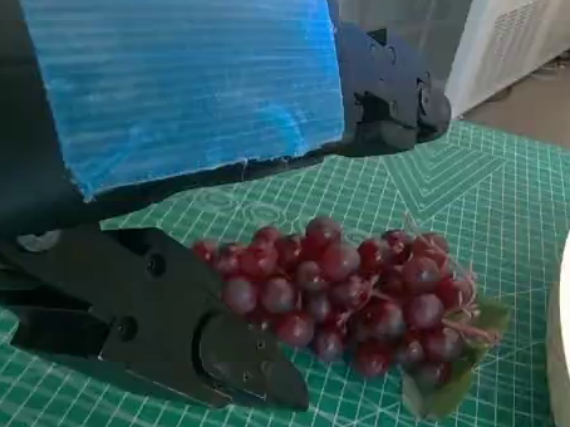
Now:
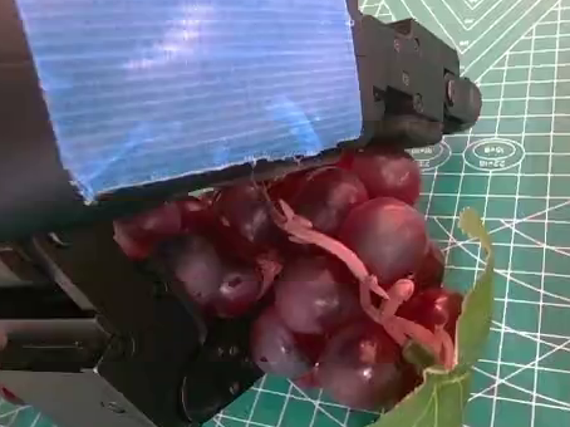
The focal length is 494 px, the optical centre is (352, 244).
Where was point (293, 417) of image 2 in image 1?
[332, 387]
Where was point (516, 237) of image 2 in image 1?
hidden
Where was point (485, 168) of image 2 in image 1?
hidden
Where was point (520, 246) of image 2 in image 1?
hidden
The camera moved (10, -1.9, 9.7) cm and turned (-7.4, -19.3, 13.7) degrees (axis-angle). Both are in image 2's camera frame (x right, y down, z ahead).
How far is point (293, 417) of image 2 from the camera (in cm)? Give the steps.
Same point in image 1: (332, 387)
Lens distortion: small
Without the rotation = (332, 387) rotated by (7.4, 19.3, -13.7) degrees = (528, 306)
Parallax in x = 528 − 293 = 235 px
Pixels from centre = 528 − 352 = 176 px
Depth = (focal length × move right − pixels from centre × move ahead) ÷ parallax = (494 × 10 − 176 × 9.7) ÷ 235 = (4940 − 1707.2) ÷ 235 = 3232.8 ÷ 235 = 13.8 cm
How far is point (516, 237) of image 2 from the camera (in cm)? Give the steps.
Same point in image 1: hidden, so can't triangulate
Depth by eye ≈ 15.2 cm
